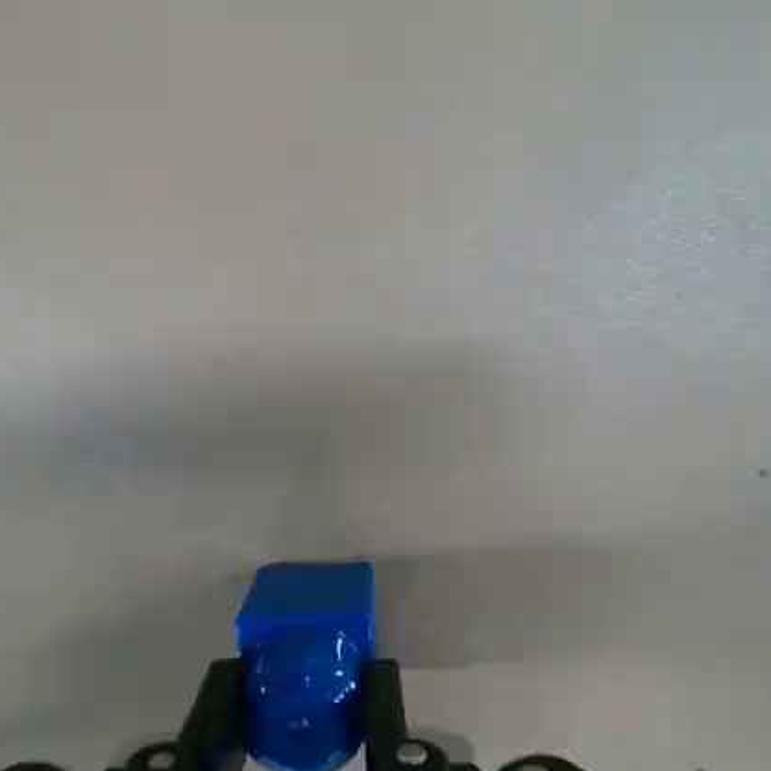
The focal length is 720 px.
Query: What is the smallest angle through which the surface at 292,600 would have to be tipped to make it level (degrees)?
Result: 90
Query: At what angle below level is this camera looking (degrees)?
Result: 85
